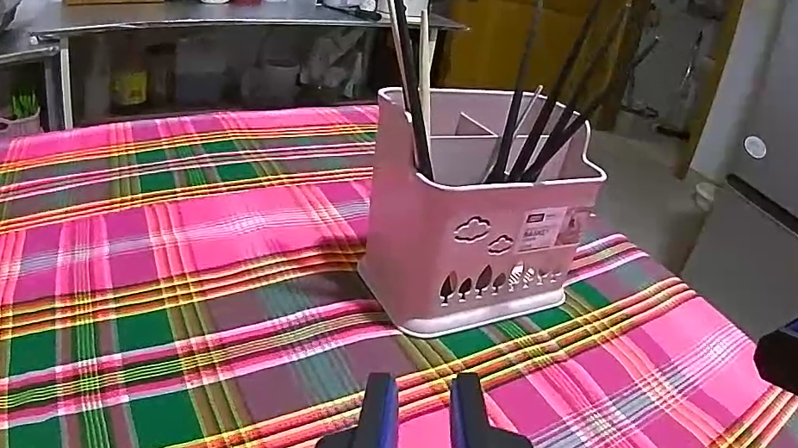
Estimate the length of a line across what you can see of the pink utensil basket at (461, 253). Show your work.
Real span ≈ 18.1 cm
Edge pixels: (469, 328), (497, 92)
Apparent span = √((497 − 469)² + (328 − 92)²) = 238 px
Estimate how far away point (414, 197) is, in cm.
31.6
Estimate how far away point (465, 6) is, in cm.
153.7
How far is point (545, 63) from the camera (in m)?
1.857
